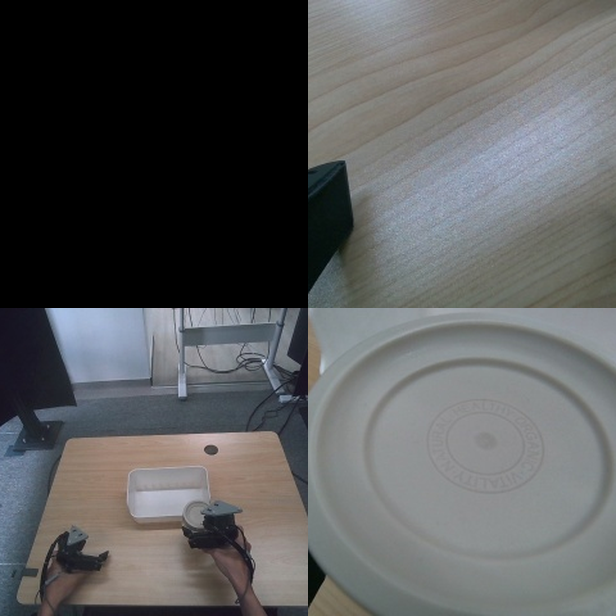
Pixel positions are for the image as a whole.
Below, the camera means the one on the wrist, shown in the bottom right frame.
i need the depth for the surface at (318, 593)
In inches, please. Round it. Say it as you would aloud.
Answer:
Six inches.
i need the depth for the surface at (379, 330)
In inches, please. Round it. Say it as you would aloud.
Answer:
Ten inches.
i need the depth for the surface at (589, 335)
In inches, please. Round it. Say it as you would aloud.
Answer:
Eight inches.
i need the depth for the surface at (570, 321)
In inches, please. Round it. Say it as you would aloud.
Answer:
Nine inches.
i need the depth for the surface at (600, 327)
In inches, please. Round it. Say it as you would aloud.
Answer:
Eight inches.
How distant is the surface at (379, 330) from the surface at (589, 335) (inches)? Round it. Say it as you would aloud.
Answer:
Seven inches.
